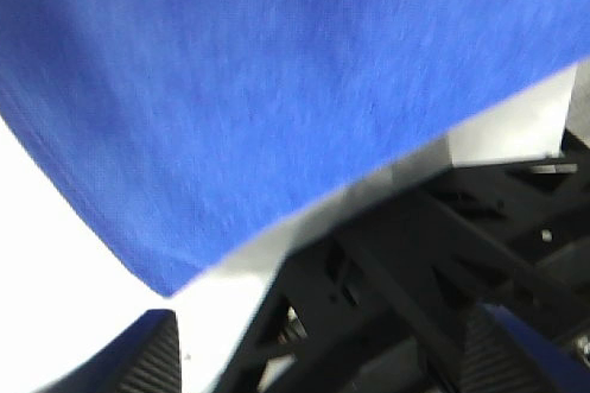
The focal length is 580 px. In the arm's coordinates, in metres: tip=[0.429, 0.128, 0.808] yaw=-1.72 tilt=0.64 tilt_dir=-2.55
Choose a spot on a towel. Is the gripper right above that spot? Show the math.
Towel: pixel (299, 68)
Where the gripper would land: (206, 135)
Gap right in the image ≈ 0.029 m
Gap up in the image ≈ 0.014 m
Image right, in the arm's axes = (cos(yaw), sin(yaw)) = (cos(-1.72), sin(-1.72)) = (-0.149, -0.989)
Image up, in the arm's axes = (-sin(yaw), cos(yaw)) = (0.989, -0.149)
Move = gap right × image right + gap up × image up = 0.029 × (-0.149, -0.989) + 0.014 × (0.989, -0.149) = (0.010, -0.031) m
New position = tip + move = (0.429, 0.128) + (0.010, -0.031) = (0.439, 0.097) m
Distance to move = √(0.010² + (-0.031)²) = 0.033 m
Lined up (within 0.02 m)? 0.033 ≥ 0.02, so no
